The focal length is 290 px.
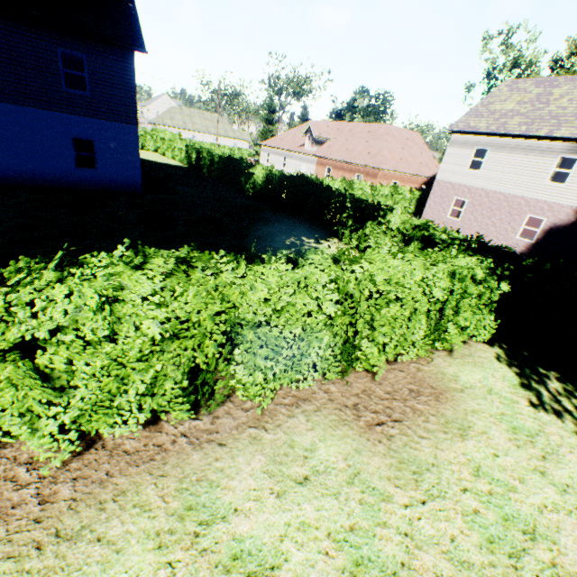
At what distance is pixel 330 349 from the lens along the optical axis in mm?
5000

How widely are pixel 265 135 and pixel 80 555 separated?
171ft

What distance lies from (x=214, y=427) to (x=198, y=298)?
80.2 inches

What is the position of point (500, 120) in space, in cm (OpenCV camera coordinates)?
(1466, -1161, 1992)

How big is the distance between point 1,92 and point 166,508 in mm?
18285

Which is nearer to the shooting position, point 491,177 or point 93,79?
point 93,79

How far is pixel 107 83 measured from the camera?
14.2 m

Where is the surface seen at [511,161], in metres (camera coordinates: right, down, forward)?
(14.66, -8.32, 18.95)

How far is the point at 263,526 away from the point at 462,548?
2.37 m

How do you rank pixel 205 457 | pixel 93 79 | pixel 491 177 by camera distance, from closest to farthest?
pixel 205 457 < pixel 93 79 < pixel 491 177

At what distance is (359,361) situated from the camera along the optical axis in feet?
19.0

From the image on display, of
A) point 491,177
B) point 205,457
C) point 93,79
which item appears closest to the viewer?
point 205,457

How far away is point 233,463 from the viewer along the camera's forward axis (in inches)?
152

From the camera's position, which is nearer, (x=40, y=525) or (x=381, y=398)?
(x=40, y=525)

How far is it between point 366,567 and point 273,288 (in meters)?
3.25

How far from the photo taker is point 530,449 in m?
4.89

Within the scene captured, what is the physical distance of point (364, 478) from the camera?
3975 mm

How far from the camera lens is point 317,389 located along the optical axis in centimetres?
530

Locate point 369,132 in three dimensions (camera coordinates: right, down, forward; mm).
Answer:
(9195, -17824, 32875)

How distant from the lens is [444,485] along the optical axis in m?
4.07

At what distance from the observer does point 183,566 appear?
9.41ft

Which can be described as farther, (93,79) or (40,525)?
(93,79)

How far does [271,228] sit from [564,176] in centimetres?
2653
